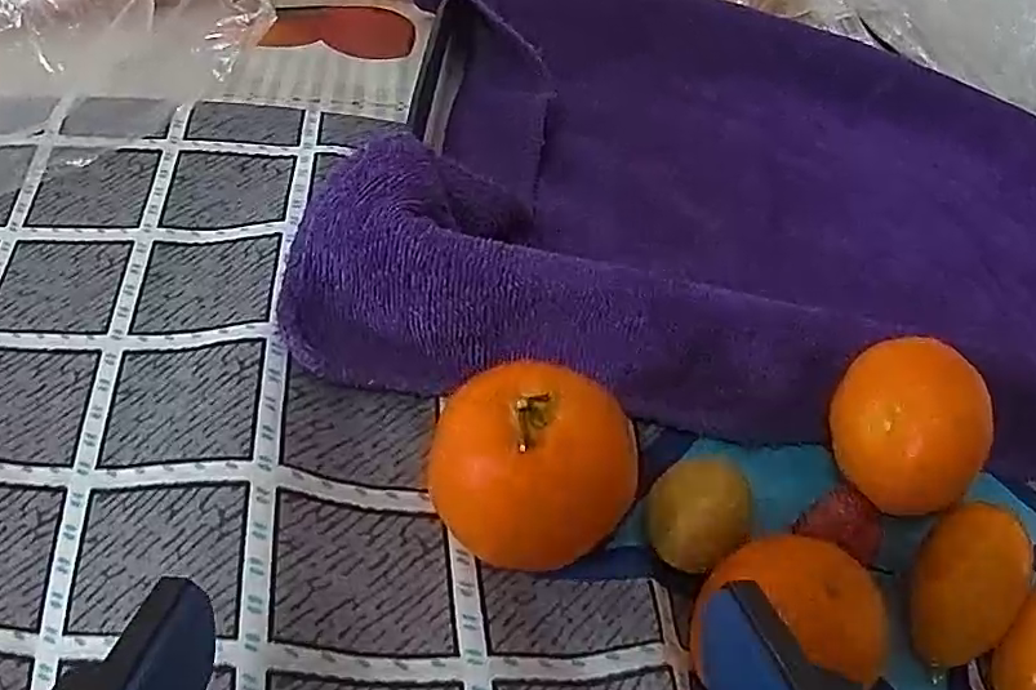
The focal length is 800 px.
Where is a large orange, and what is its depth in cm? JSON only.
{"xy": [536, 462], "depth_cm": 14.2}
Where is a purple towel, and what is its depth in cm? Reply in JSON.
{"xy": [778, 208], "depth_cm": 25.6}
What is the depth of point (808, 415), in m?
0.18
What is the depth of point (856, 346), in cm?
17.2
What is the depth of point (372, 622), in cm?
14.7
